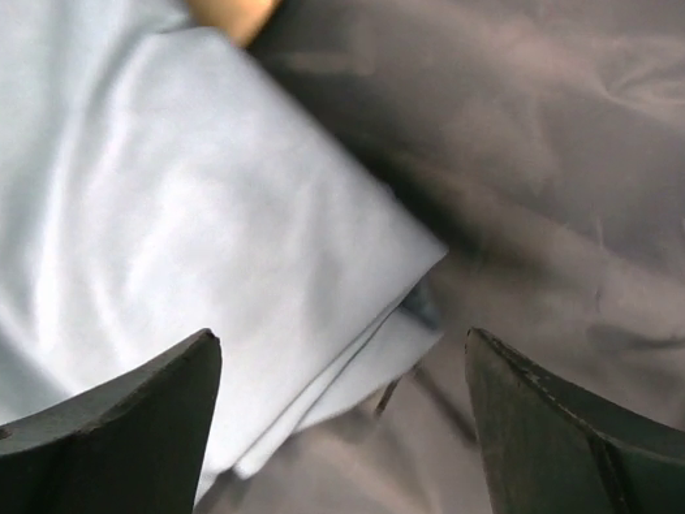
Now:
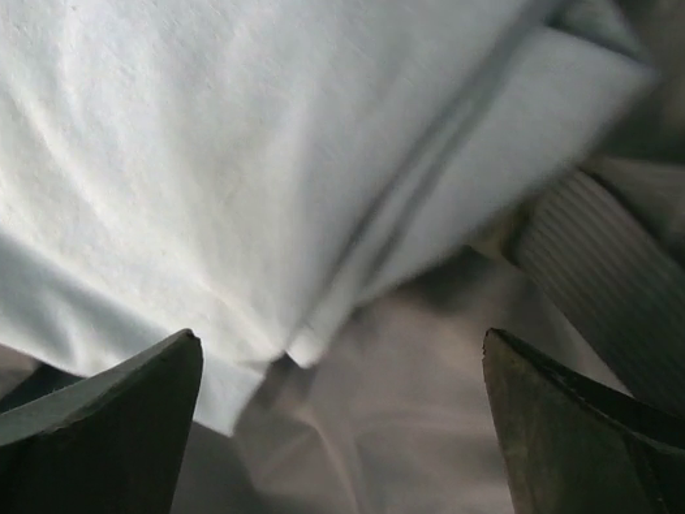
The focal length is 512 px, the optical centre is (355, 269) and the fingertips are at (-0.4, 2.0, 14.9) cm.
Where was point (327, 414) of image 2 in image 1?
out of view
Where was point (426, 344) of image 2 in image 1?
[334, 465]
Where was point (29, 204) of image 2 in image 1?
[69, 351]
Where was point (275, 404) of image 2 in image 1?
[212, 511]
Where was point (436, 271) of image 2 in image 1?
[344, 417]
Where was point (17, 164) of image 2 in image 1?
[71, 325]
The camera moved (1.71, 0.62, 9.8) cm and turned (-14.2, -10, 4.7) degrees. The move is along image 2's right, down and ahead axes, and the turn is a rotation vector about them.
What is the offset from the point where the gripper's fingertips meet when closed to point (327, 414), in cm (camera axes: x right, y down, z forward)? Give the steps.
Match in image 1: out of view, so can't triangulate
Depth ≈ 21.7 cm
Right of the camera = (x - centre x) × depth / focal length = (327 - 355) × 21.7 / 512 = -1.2 cm
Down from the camera = (y - centre y) × depth / focal length = (414 - 269) × 21.7 / 512 = 6.1 cm
Offset = (right, down, depth) - fingertips = (-1.2, 6.1, 21.7) - (-0.4, 2.0, 14.9) = (-0.8, 4.1, 6.8) cm
Between the fingers? no
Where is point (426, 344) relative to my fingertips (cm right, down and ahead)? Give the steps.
Match in image 1: (334, 465)
Lens distortion: small, but the parallax is too slight for a reliable depth
Depth ≈ 17.9 cm
Right of the camera = (x - centre x) × depth / focal length = (426 - 355) × 17.9 / 512 = 2.5 cm
Down from the camera = (y - centre y) × depth / focal length = (344 - 269) × 17.9 / 512 = 2.6 cm
Offset = (right, down, depth) - fingertips = (2.5, 2.6, 17.9) - (-0.4, 2.0, 14.9) = (2.9, 0.6, 3.0) cm
Between the fingers? no
